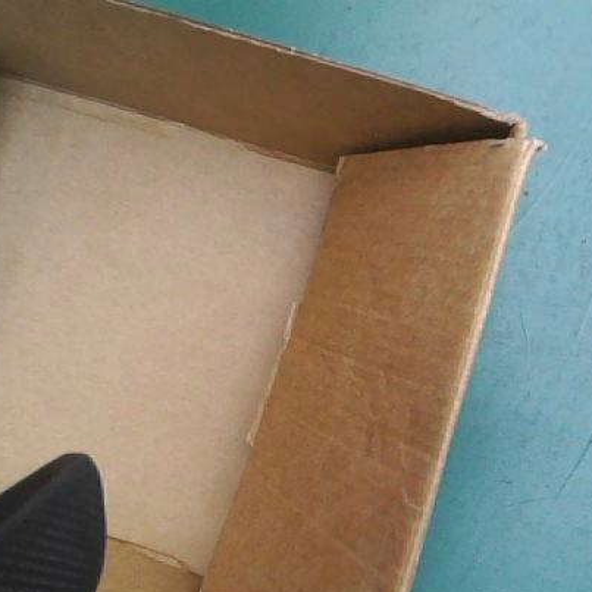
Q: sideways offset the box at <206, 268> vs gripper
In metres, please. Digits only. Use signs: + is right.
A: -0.061
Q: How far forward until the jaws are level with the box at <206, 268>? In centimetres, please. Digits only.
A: 17.9
